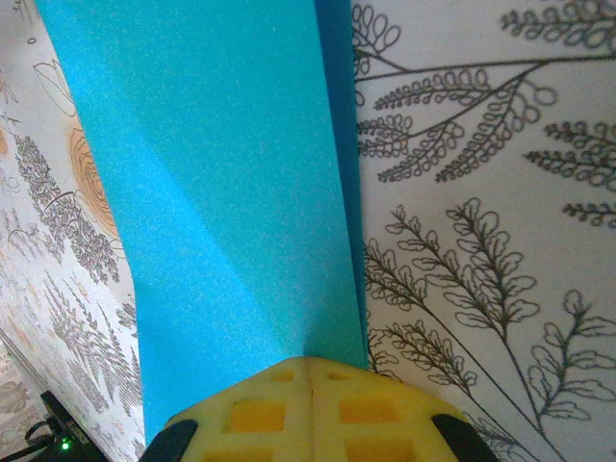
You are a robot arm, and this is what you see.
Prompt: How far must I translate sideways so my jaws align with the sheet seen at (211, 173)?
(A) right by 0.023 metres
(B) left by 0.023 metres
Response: B

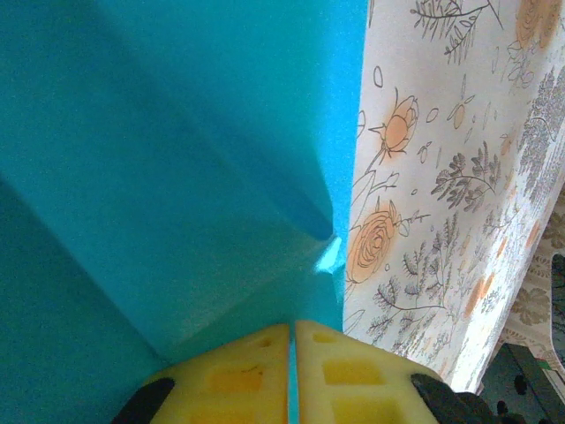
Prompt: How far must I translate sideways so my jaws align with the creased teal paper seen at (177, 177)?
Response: Left by 0.019 metres.

